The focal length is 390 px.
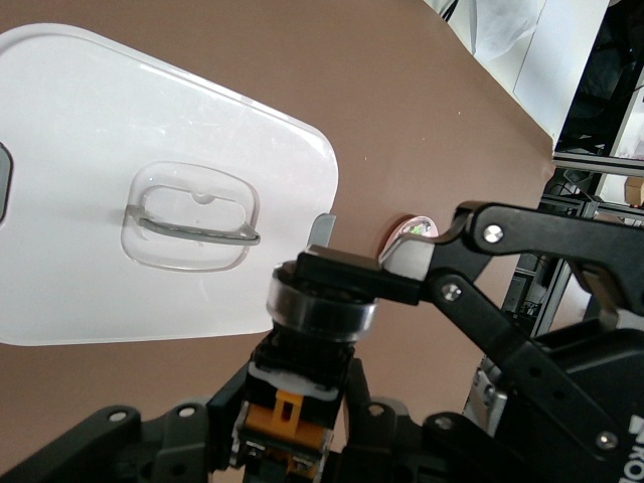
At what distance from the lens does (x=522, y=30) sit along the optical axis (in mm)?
892

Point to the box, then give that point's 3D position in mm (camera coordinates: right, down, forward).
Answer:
(120, 121), at (-153, -93, 288)

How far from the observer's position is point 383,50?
0.640 m

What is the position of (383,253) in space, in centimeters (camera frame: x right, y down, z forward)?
(2.1, 0.3, 13.7)

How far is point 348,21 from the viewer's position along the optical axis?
0.579 meters

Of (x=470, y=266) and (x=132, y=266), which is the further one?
(x=132, y=266)

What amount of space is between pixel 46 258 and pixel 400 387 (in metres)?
0.908

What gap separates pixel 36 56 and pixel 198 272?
0.201 metres

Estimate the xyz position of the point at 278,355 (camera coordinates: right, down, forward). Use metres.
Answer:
(-0.014, 0.032, 0.115)

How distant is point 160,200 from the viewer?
32.6 cm

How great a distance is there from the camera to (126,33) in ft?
1.328

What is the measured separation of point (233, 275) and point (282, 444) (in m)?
0.297

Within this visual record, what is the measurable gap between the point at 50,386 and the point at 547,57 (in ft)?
4.125

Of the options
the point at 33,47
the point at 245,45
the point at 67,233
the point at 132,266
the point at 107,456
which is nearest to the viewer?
the point at 107,456

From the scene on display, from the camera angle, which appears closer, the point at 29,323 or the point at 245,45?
the point at 29,323

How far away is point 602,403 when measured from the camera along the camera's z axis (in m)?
0.111

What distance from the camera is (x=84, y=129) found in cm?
27.5

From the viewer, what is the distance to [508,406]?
116 mm
